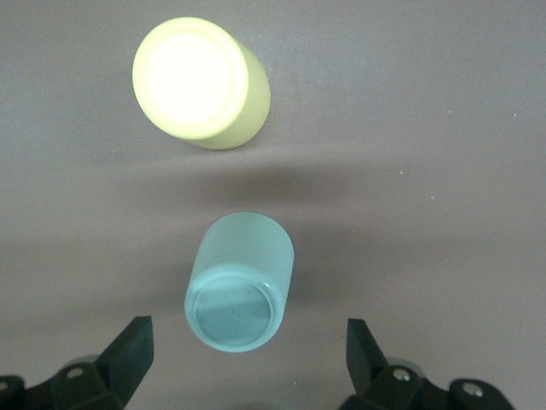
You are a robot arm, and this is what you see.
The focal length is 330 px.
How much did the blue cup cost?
The photo can't tell me that.
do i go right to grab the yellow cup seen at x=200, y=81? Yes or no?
No.
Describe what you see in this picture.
A pale yellow-green cup and a light blue cup sit on a grey surface, with two black gripper fingers at the bottom of the view.
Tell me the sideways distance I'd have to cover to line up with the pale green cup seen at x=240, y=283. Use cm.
left 0.8
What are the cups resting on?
A plain grey surface
